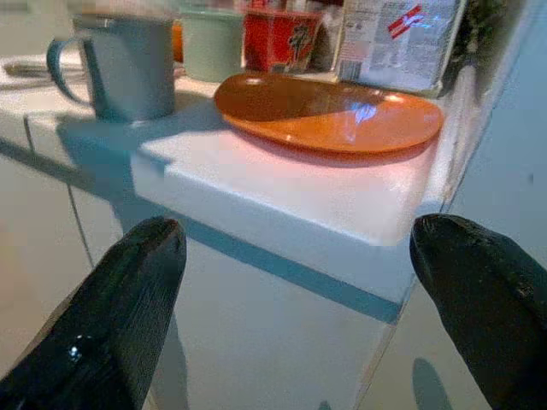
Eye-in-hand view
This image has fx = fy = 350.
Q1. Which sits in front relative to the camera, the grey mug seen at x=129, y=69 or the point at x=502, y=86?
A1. The point at x=502, y=86 is nearer the lens.

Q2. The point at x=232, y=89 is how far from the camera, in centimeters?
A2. Maybe 37.3 centimeters.

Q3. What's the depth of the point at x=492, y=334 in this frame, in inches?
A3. Depth: 2.7 inches.

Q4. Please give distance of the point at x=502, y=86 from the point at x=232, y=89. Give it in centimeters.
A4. About 29.1 centimeters, straight-line.

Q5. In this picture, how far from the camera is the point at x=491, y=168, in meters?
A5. Roughly 0.137 meters from the viewpoint.

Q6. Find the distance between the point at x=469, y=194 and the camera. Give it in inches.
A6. Around 5.7 inches.

